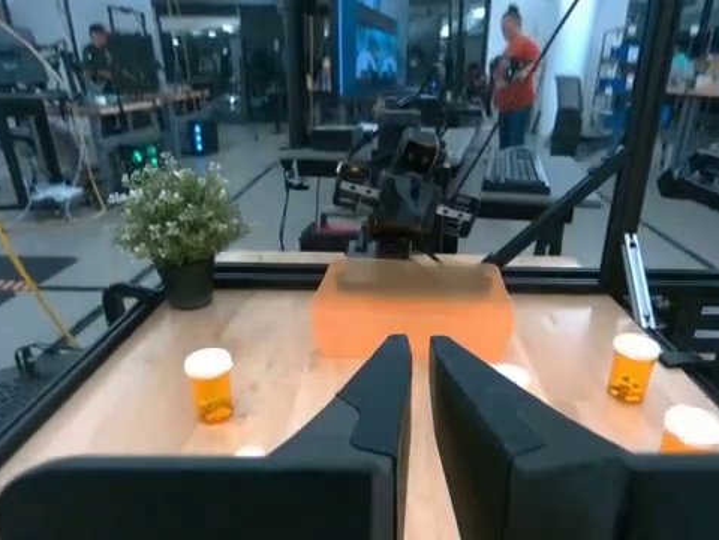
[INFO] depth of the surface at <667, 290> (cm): 77.5
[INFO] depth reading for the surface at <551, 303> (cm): 75.3
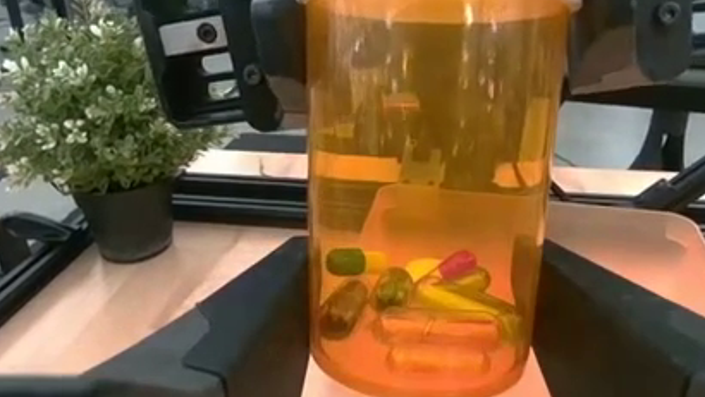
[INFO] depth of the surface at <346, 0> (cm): 7.5
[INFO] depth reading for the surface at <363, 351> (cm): 8.7
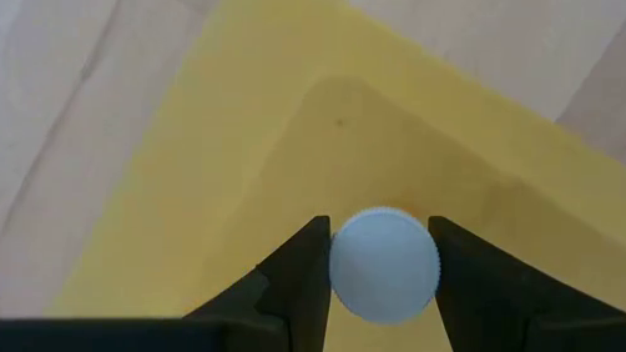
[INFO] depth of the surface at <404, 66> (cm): 15.2
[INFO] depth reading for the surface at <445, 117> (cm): 14.8
